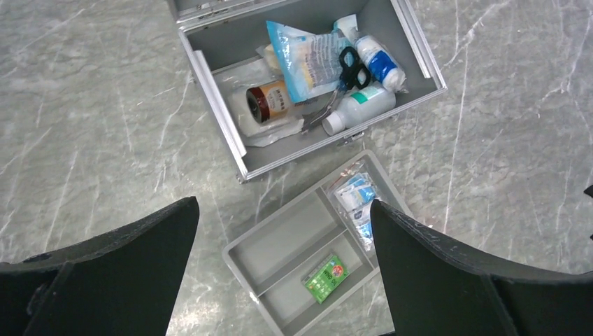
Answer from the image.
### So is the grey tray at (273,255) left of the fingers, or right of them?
left

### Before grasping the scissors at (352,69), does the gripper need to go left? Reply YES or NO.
NO

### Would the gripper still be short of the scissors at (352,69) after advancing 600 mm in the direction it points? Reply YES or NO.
NO

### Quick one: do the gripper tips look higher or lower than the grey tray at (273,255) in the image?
higher

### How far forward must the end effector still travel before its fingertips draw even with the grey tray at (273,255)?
84 mm

